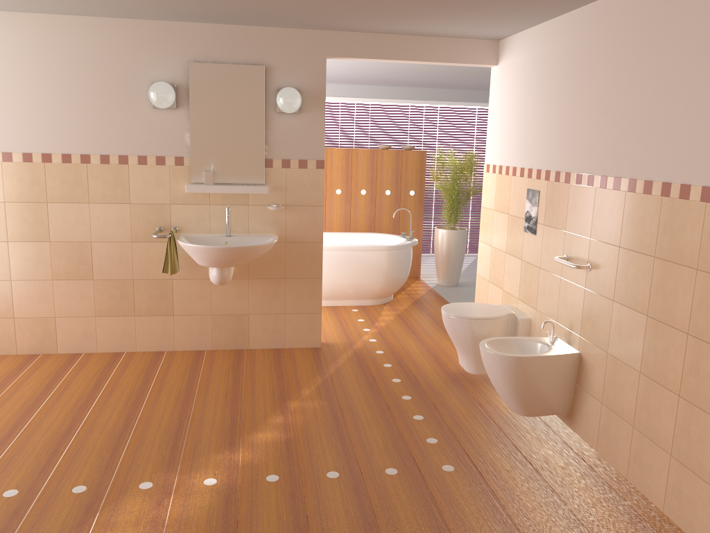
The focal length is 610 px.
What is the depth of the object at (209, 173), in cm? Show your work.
Edges: (212, 163), (212, 185)
Real span ≈ 15.0 cm
Span in pixels = 185 − 163 = 22 px
Depth = focal length × real span ÷ span in pixels = 610 × 15.0 ÷ 22 = 415.9 cm
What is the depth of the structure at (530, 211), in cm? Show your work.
Edges: (533, 189), (529, 233)
Real span ≈ 27.8 cm
Span in pixels = √((533 − 529)² + (233 − 189)²) = 44 px
Depth = focal length × real span ÷ span in pixels = 610 × 27.8 ÷ 44 = 385.4 cm
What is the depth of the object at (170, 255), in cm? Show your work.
Edges: (174, 231), (166, 273)
Real span ≈ 29.3 cm
Span in pixels = √((174 − 166)² + (273 − 231)²) = 43 px
Depth = focal length × real span ÷ span in pixels = 610 × 29.3 ÷ 43 = 415.7 cm
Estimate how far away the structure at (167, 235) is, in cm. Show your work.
Edges: (154, 232), (177, 232)
Real span ≈ 15.3 cm
Span in pixels = 177 − 154 = 23 px
Depth = focal length × real span ÷ span in pixels = 610 × 15.3 ÷ 23 = 405.8 cm
